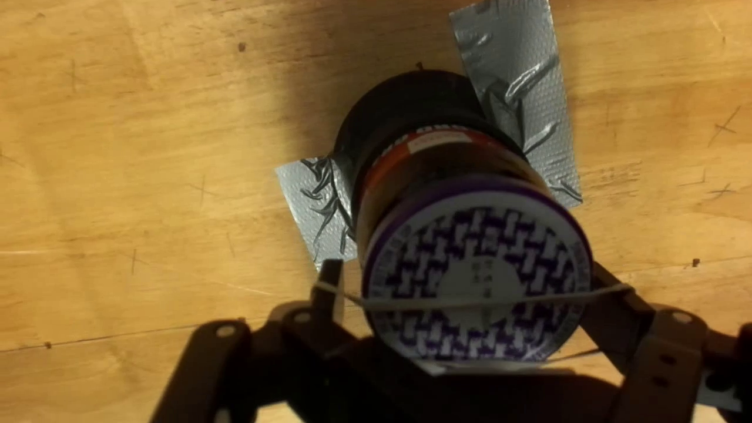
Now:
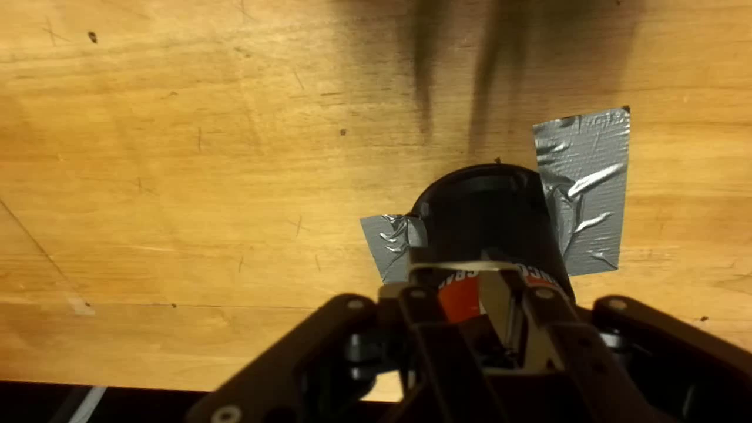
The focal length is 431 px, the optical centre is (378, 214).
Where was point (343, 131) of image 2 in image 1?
[241, 46]
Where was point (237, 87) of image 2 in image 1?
[114, 1]
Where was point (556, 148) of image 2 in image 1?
[479, 41]
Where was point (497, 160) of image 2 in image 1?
[419, 65]
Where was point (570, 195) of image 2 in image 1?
[507, 101]
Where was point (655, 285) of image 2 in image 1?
[629, 221]
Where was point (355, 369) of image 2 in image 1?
on the gripper
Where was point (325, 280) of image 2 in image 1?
[243, 272]
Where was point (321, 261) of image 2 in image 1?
[234, 241]
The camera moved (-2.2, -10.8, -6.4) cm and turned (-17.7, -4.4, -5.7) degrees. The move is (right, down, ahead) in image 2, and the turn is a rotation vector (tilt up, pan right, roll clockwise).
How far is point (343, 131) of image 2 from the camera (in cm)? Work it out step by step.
Match in image 1: (241, 46)
Lens distortion: small
With the camera's turn undone = (241, 46) rotated by (17.7, 4.4, 5.7) degrees = (281, -143)
Parallax in y = -143 - 131 = -274 px
Pixels from centre = -143 - 214 = -357 px
Depth = (focal length * move down - pixels from centre * move ahead) / parallax = (431 * (-10.8) - (-357) * (-6.4)) / (-274) = (-4654.8 - 2284.8) / (-274) = -6939.6 / (-274) = 25.3 cm
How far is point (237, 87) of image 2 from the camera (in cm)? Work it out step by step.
Match in image 1: (114, 1)
Lens distortion: small
With the camera's turn undone = (114, 1) rotated by (17.7, 4.4, 5.7) degrees = (133, -217)
Parallax in y = -217 - 87 = -304 px
Pixels from centre = -217 - 214 = -431 px
Depth = (focal length * move down - pixels from centre * move ahead) / parallax = (431 * (-10.8) - (-431) * (-6.4)) / (-304) = (-4654.8 - 2758.4) / (-304) = -7413.2 / (-304) = 24.4 cm
